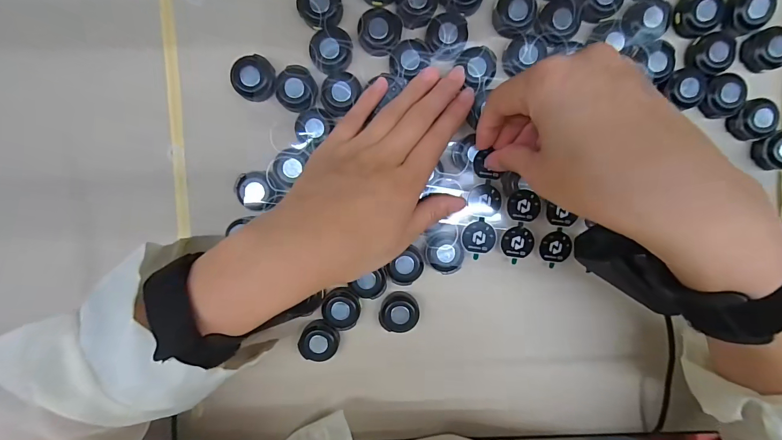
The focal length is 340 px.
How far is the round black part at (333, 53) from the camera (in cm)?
24.4
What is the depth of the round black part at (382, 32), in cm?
24.5
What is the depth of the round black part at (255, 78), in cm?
24.2
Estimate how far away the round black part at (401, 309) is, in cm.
26.1
